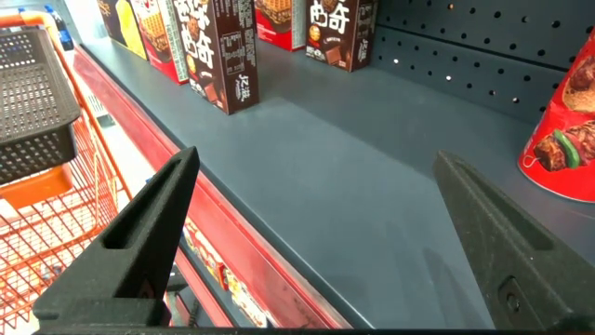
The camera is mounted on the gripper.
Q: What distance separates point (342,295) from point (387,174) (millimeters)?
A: 128 millimeters
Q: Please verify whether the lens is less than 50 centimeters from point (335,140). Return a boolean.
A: true
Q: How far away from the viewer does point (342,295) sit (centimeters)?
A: 20.5 centimeters
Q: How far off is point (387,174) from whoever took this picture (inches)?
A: 11.4 inches
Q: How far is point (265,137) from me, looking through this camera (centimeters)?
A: 34.3 centimeters
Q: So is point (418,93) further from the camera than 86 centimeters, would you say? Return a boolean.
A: false
